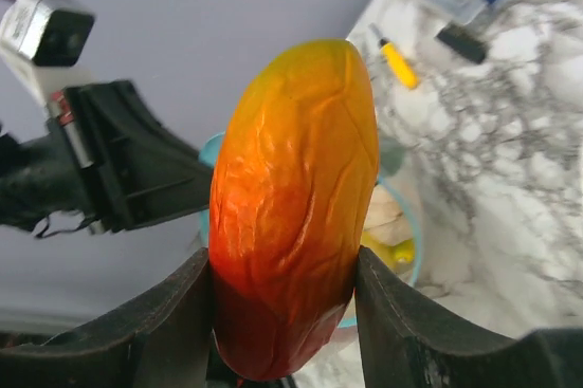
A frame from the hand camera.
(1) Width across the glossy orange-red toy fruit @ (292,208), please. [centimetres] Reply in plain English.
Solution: About 4.8 centimeters across.
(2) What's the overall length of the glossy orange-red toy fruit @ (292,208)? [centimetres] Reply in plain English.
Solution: 10.9 centimeters or so.
